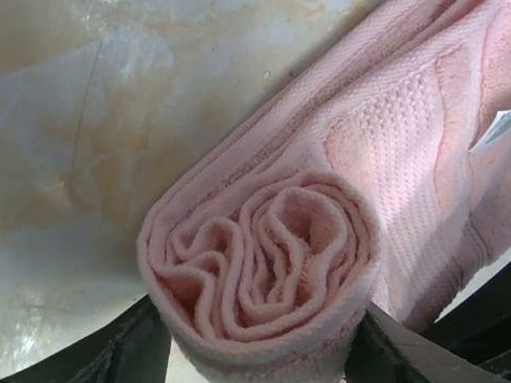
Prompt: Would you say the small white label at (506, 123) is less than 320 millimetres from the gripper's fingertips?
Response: Yes

